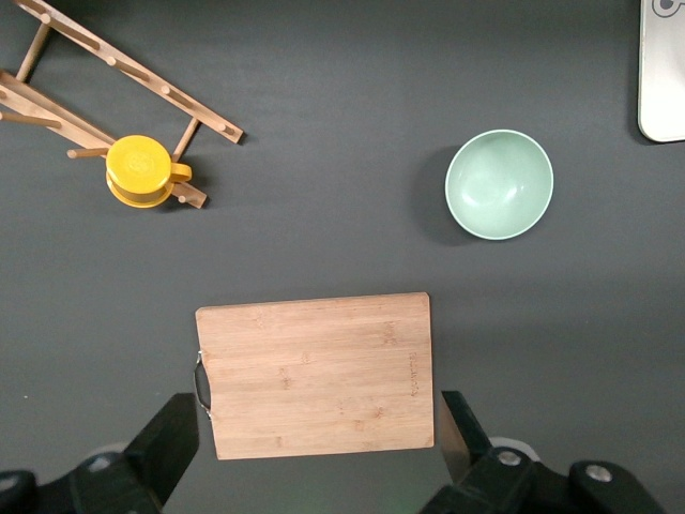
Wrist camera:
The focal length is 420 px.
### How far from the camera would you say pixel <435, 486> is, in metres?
0.649 metres

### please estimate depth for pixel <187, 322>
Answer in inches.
23.7 inches

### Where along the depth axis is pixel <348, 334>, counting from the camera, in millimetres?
591 millimetres

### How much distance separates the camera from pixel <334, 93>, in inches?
21.5 inches

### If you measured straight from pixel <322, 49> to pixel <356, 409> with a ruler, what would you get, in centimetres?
50.2 centimetres

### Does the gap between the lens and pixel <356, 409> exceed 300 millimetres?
yes

